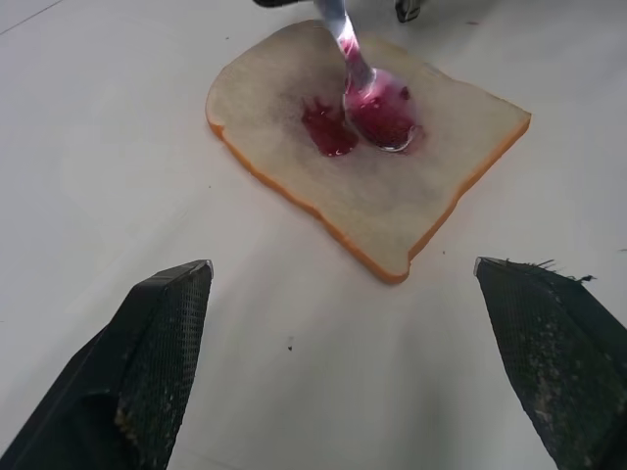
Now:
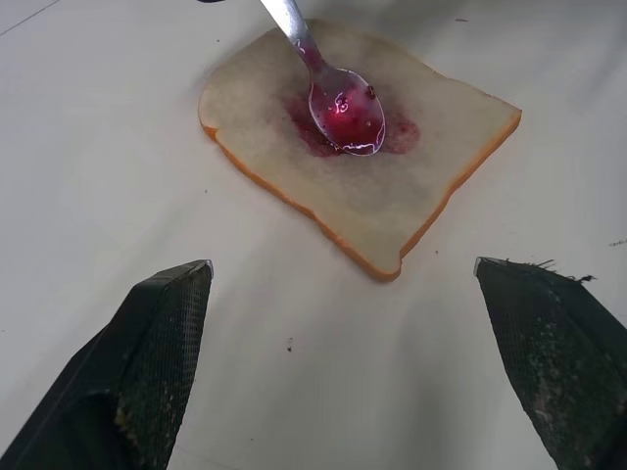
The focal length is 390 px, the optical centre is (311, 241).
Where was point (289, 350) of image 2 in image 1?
[290, 349]
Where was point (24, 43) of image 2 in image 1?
[35, 39]
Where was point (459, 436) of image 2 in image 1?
[466, 442]
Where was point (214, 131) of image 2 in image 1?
[220, 129]
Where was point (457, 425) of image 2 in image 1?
[463, 431]
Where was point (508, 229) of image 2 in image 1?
[517, 233]
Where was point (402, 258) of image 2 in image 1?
[410, 260]
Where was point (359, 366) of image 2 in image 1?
[363, 369]
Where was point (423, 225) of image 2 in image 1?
[431, 227]
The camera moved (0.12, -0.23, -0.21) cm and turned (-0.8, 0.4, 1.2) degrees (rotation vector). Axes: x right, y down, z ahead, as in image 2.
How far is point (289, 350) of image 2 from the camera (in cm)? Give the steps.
In image 1: (290, 349)
Lens distortion: small
With the camera's turn undone = (290, 349) rotated by (0.8, -0.4, -1.2) degrees = (290, 344)
Shift in y = 344 − 350 = -6 px, too small to triangulate
Estimated depth ≈ 14.0 cm
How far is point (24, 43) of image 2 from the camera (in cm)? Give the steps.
In image 1: (35, 39)
Lens distortion: small
With the camera's turn undone = (35, 39) rotated by (0.8, -0.4, -1.2) degrees = (25, 37)
Shift in y = 37 − 43 = -6 px, too small to triangulate
Estimated depth ≈ 23.0 cm
